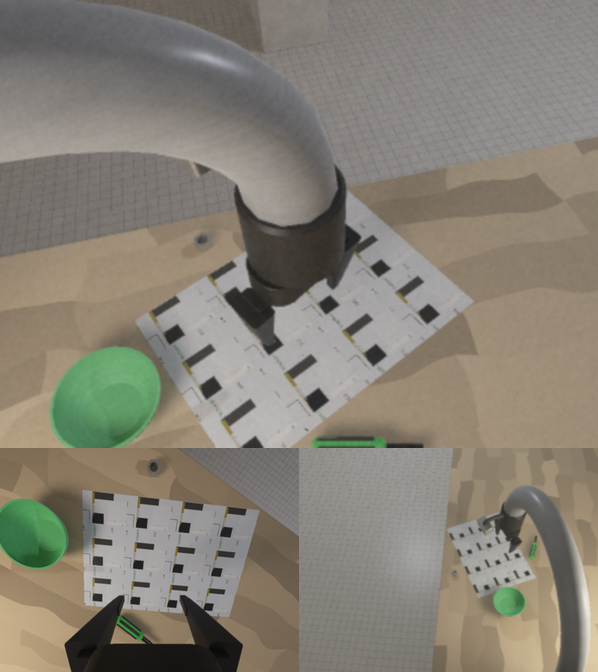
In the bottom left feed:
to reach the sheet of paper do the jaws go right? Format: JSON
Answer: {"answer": true}
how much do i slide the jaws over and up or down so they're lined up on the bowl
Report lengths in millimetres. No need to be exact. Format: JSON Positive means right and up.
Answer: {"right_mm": -204, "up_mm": 78}
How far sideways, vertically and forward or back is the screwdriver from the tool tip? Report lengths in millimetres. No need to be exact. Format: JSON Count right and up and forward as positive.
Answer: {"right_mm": -39, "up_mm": -101, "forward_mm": 47}
